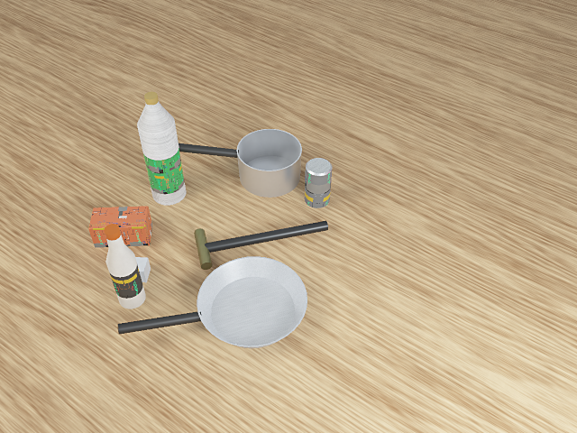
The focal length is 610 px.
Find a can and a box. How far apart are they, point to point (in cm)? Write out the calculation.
Can: at (317, 182), depth ≈ 151.8 cm
Box: at (128, 222), depth ≈ 145.8 cm
Difference in the image plane ≈ 46.2 cm
Depth difference = 151.8 − 145.8 = 6.0 cm
Total distance = √(difference in the image plane² + depth difference²) = √(46.2² + 6.0²) = 46.6 cm
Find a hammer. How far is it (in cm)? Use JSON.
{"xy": [250, 240], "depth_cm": 148.4}
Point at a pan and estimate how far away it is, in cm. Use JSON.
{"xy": [242, 304], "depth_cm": 137.7}
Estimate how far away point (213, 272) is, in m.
1.387
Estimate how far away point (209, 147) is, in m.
1.588
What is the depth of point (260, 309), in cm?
136.7
